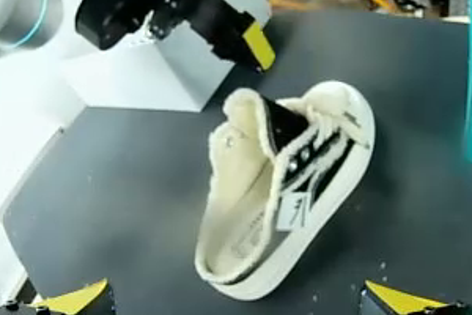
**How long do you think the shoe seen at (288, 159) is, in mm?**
~183 mm

